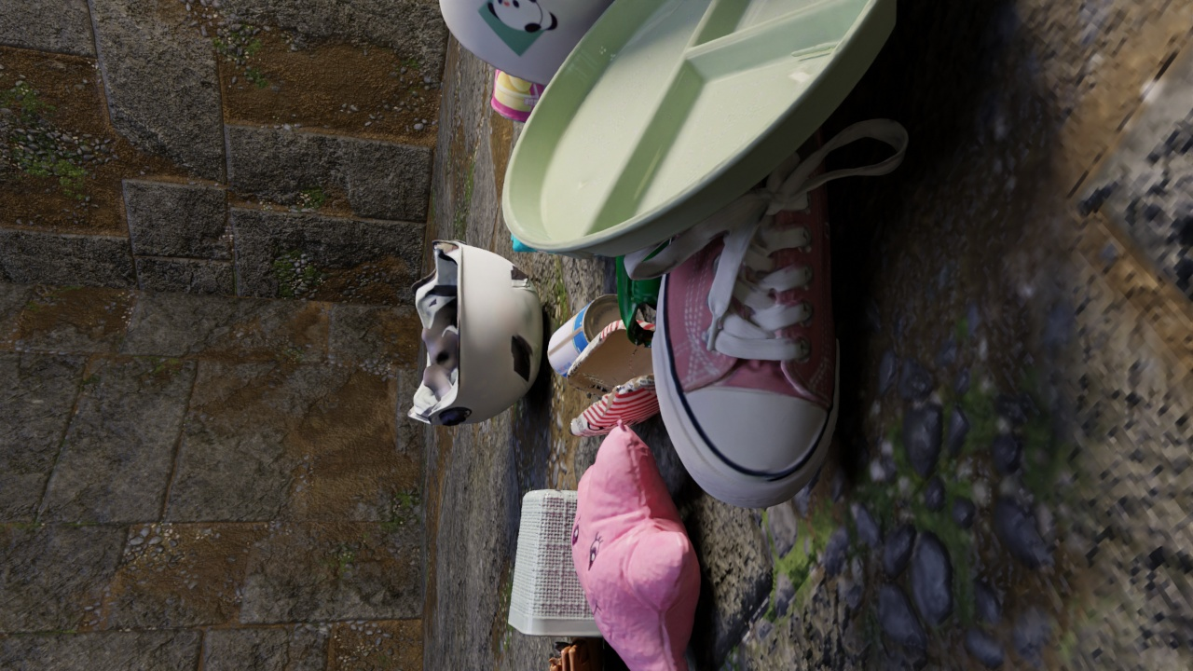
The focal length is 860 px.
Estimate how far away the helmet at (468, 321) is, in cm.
105.7
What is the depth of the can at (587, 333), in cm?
74.1
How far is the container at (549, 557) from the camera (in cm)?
70.5
